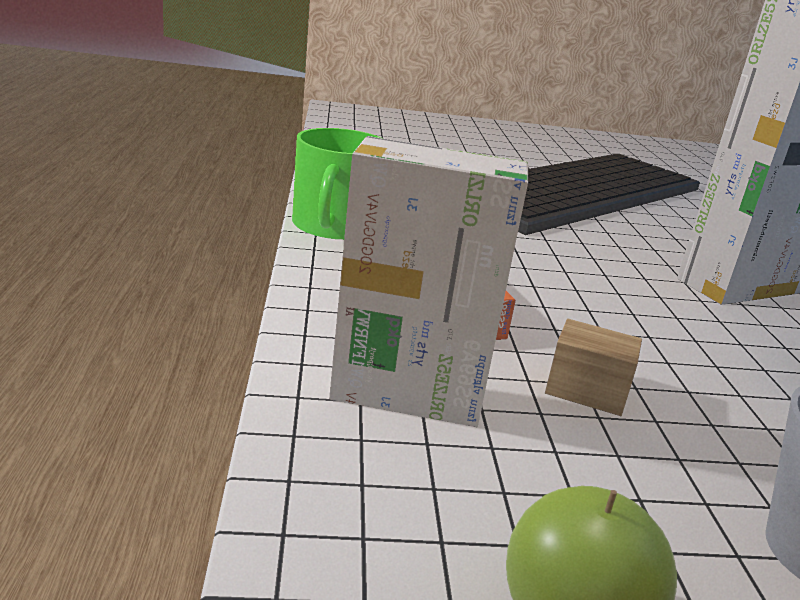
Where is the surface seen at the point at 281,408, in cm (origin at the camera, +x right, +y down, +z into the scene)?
(-7.0, 6.4, 44.5)

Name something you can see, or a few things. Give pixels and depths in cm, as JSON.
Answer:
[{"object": "block", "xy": [593, 366], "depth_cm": 47.4}, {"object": "keyboard", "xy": [595, 190], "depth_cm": 86.9}]

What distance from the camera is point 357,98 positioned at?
1.193 metres

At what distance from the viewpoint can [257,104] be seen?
4044 mm

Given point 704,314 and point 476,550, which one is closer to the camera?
point 476,550

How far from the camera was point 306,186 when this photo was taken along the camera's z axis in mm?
676

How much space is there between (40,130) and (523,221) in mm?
2984

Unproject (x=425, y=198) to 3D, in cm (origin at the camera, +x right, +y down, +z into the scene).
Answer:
(1.3, -5.3, 39.4)

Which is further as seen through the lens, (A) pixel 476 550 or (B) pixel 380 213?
(B) pixel 380 213

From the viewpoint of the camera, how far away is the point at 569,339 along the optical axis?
481 mm

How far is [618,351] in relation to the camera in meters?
0.474

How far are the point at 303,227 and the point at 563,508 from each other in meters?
0.446

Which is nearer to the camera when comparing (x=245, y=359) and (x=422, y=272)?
(x=422, y=272)

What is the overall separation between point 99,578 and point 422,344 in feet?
3.153

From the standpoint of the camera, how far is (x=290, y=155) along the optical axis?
327.9 centimetres

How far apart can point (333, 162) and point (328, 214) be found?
0.049 metres

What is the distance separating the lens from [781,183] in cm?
61.9

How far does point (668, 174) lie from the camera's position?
975 millimetres
